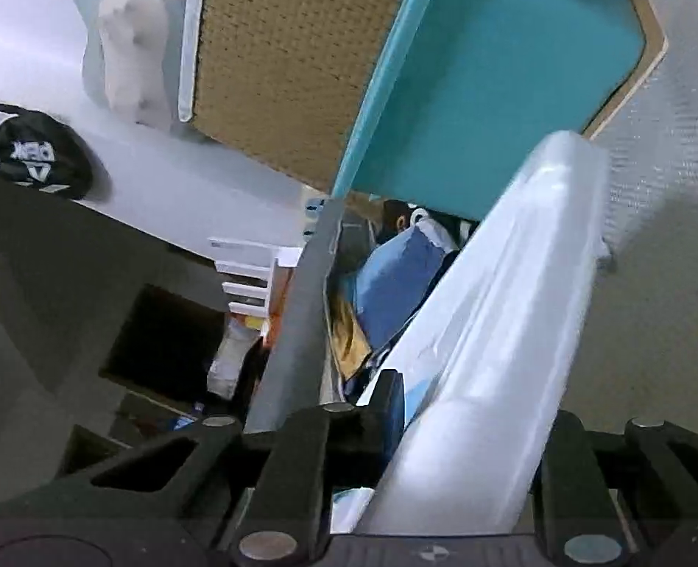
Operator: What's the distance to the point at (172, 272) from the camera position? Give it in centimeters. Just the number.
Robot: 426.1
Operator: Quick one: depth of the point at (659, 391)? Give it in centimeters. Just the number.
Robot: 20.2
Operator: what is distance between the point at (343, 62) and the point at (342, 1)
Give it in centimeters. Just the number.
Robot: 8.2
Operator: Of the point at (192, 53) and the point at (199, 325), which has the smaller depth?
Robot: point at (192, 53)
